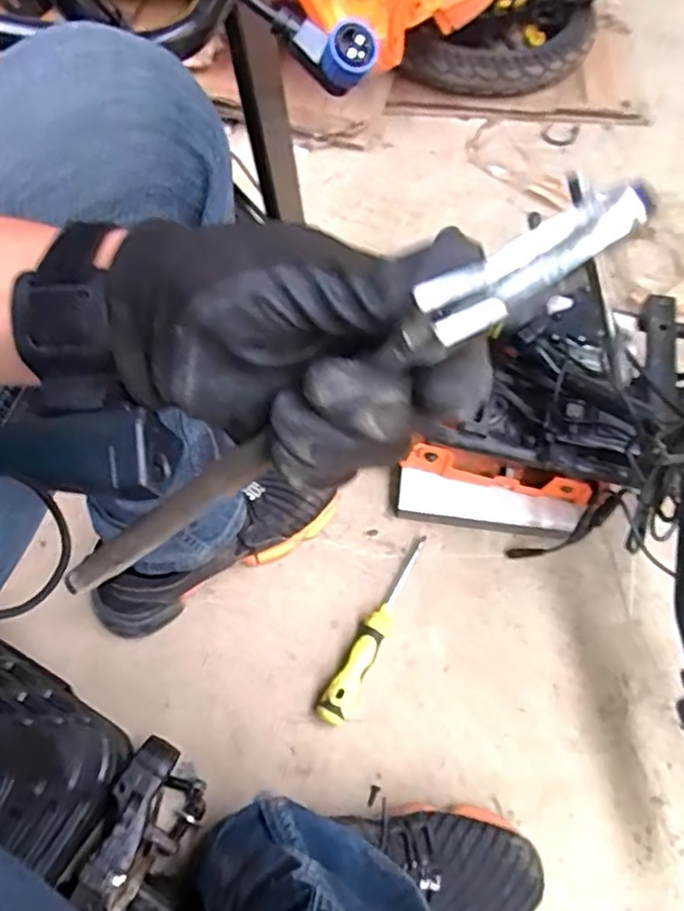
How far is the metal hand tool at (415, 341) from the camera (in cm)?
23.4
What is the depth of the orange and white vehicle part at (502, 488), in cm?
67.5
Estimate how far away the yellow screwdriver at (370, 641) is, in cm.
62.9
